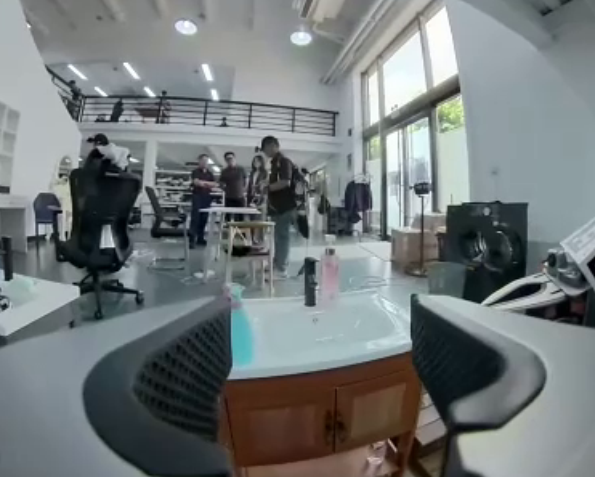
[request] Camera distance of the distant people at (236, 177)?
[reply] 4.42 metres.
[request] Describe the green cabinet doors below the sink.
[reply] The cabinet doors below the sink are brown, not green.
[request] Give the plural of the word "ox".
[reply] oxen
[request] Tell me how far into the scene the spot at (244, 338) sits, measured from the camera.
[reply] 0.60 metres.
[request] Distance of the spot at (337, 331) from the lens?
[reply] 0.77 metres.
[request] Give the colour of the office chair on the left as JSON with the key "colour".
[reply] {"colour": "black"}
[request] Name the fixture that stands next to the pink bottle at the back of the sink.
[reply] a black faucet
